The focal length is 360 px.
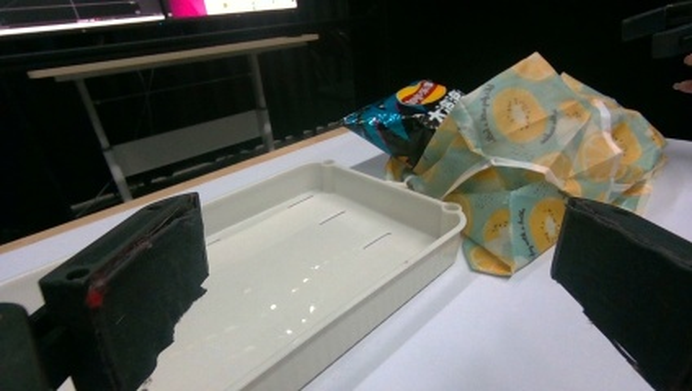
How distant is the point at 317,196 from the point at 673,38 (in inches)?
14.85

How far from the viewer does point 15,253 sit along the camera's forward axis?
357 millimetres

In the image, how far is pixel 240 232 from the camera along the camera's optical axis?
0.355 meters

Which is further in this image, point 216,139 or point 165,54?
point 216,139

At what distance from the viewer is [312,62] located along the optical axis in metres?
2.132

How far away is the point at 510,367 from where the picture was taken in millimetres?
205

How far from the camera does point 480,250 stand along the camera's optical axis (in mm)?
296

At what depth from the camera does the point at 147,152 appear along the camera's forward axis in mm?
1631

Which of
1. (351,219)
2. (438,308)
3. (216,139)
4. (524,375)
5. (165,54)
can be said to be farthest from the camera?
(216,139)

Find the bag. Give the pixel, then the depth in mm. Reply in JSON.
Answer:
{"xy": [557, 155], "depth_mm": 275}

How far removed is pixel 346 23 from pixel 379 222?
138.1 cm

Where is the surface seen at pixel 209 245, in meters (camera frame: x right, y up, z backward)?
(-0.130, -0.047, -0.338)

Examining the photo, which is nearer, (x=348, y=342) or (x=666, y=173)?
(x=348, y=342)

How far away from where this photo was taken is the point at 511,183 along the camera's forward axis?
0.281m

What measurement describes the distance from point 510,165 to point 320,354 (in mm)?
197

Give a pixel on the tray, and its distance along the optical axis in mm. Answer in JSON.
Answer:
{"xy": [392, 245], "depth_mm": 317}

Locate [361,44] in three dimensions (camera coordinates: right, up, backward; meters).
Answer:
(0.066, 0.652, -1.523)

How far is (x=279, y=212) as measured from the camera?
0.384 m

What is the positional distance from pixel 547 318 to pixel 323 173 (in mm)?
257
